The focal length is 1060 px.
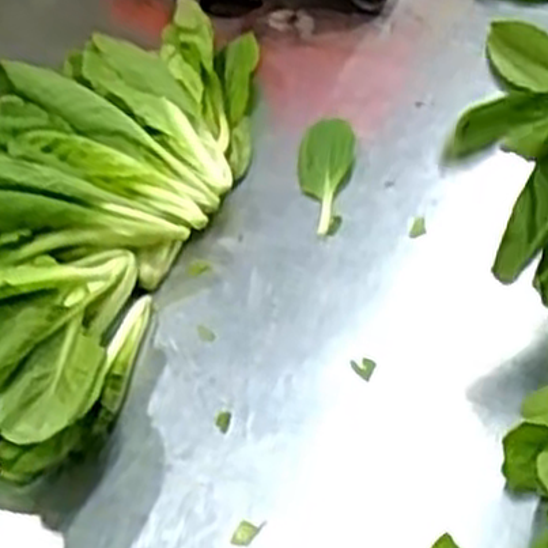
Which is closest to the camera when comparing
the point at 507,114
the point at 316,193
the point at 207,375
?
the point at 507,114

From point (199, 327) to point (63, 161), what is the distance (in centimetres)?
14.4

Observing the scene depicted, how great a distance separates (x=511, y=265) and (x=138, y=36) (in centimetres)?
50.3

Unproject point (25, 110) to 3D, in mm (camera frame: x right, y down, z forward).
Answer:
(-171, -113, 743)

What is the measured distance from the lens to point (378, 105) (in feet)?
2.63

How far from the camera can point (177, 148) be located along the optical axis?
0.76 meters

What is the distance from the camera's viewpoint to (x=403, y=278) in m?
0.70

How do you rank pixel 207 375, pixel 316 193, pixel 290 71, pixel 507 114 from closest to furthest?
pixel 507 114
pixel 207 375
pixel 316 193
pixel 290 71

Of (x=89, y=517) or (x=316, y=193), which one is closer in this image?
(x=89, y=517)

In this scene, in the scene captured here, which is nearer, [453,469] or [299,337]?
[453,469]

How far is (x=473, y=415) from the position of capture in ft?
2.09

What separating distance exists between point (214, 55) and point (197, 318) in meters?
0.23

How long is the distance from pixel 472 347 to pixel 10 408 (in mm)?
275

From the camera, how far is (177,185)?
0.73 meters

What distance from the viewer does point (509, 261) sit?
60.1 cm

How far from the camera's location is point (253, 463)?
0.62 metres

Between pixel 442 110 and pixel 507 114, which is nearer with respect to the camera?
pixel 507 114

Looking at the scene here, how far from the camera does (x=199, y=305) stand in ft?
2.30

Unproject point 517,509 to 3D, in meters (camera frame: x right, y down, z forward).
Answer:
(0.133, 0.129, 0.580)

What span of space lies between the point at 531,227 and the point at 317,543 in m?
0.21

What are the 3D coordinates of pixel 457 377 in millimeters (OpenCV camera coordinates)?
(113, 64, 651)

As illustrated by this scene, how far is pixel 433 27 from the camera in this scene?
86.1 cm

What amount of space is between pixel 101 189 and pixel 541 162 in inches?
11.47
